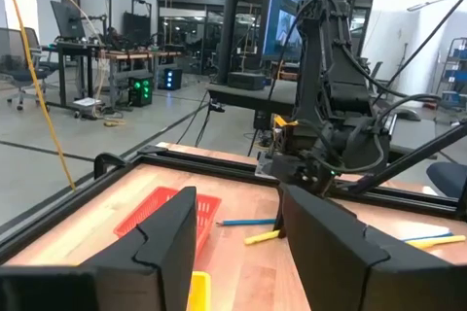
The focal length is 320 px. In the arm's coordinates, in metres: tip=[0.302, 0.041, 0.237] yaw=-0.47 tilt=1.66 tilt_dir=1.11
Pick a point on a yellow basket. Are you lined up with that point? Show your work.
Yellow basket: pixel (202, 290)
Going straight down, the gripper lands: below the picture
Error right in the picture: about -0.007 m
Error up in the picture: about 0.185 m
Picture right, in the arm's axes = (cos(yaw), sin(yaw)) = (cos(-0.47), sin(-0.47)) = (0.892, -0.453)
Picture up, in the arm's axes = (-sin(yaw), cos(yaw)) = (0.453, 0.892)
Move = error right * picture right + error up * picture up = -0.007 * (0.892, -0.453) + 0.185 * (0.453, 0.892) = (0.078, 0.168) m
New position = tip + move = (0.302, 0.041) + (0.078, 0.168) = (0.380, 0.209) m
Distance to move = sqrt(0.078^2 + 0.168^2) = 0.185 m
Lined up (within 0.02 m)? 0.185 >= 0.02, so no
